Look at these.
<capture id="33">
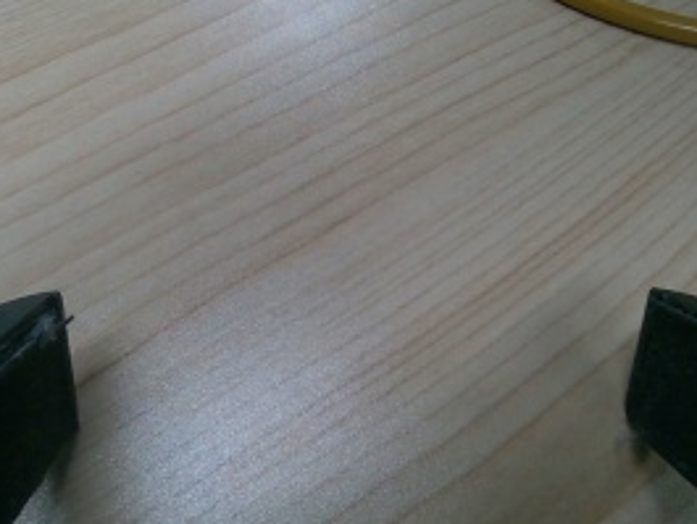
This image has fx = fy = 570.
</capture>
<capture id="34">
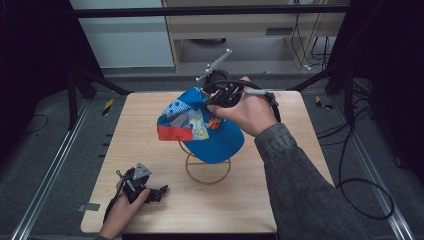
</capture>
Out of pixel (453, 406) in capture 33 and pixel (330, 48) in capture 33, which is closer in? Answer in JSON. {"result": "pixel (453, 406) in capture 33"}
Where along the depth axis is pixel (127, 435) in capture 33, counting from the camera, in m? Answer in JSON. {"result_m": 0.097}
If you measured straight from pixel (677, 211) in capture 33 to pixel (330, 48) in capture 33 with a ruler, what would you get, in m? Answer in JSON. {"result_m": 0.088}
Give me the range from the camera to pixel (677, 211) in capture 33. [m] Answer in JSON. {"result_m": 0.129}
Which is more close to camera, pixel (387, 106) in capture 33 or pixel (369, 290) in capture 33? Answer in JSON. {"result": "pixel (369, 290) in capture 33"}
